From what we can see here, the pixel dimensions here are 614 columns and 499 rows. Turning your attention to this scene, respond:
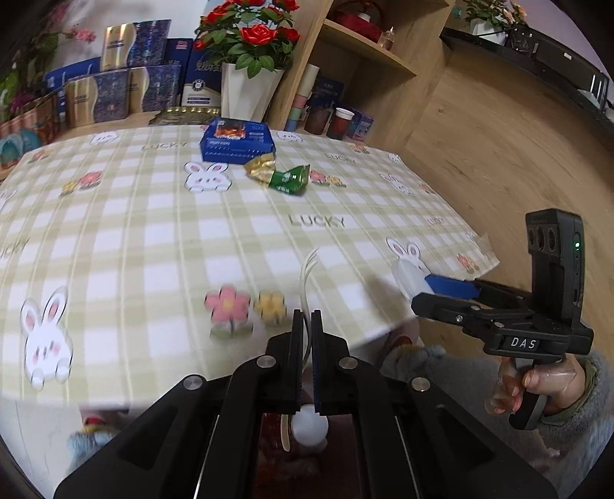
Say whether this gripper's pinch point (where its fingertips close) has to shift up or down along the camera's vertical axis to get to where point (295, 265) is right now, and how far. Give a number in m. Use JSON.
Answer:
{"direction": "up", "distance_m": 0.024}

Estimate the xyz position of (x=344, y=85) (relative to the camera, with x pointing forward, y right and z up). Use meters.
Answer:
(0.859, 0.176, 0.771)

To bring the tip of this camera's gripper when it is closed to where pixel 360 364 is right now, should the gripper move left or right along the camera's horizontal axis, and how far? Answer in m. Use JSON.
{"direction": "right", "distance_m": 0.020}

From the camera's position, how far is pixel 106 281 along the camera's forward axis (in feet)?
0.548

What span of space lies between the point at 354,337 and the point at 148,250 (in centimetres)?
23.1

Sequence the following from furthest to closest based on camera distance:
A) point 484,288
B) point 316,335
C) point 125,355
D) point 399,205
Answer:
point 399,205 → point 484,288 → point 125,355 → point 316,335

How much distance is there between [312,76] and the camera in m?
0.547

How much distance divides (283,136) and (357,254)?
1.320ft

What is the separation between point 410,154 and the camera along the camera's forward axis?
2.693ft

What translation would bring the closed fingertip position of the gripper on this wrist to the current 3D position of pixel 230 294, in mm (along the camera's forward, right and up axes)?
(82, -70, -2)

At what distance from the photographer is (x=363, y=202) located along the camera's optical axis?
42.8 centimetres

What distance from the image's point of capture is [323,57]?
72.0 cm

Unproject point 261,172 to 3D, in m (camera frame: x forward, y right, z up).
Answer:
(0.347, -0.068, 0.127)

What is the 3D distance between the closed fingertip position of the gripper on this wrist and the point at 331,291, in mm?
128

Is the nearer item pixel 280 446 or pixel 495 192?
pixel 280 446

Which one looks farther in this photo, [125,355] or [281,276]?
[281,276]

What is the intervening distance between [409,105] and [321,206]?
2.215ft

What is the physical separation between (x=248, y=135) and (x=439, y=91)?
0.765 meters

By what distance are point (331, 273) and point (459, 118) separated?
0.800 meters

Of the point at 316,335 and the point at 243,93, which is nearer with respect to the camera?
the point at 316,335

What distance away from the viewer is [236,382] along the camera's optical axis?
66 millimetres

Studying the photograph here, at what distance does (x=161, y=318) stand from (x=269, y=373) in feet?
0.487

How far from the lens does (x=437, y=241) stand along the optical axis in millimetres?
436

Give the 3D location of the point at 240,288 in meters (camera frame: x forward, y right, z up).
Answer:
(0.220, -0.063, -0.032)

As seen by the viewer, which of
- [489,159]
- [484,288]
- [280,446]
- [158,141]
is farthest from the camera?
[489,159]

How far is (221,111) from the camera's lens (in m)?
0.570

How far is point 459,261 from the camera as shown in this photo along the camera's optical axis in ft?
1.365
